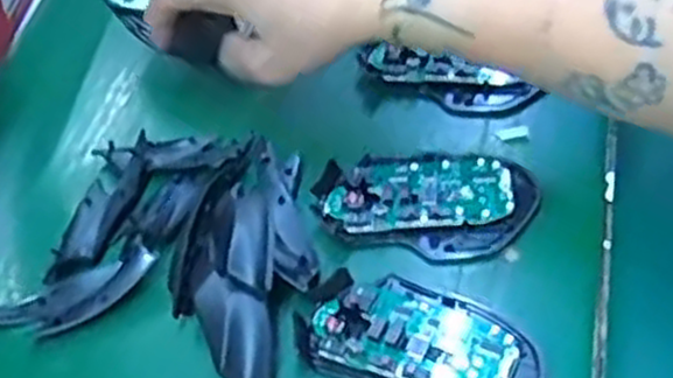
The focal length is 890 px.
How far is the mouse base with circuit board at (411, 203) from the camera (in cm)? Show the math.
Edges: (312, 206), (539, 206)
True size: about 12.1 cm
Size in the image = 539 - 312 = 227 px
Distance from the camera = focal length * true size / size in the image = 890 * 12.1 / 227 = 47.4 cm
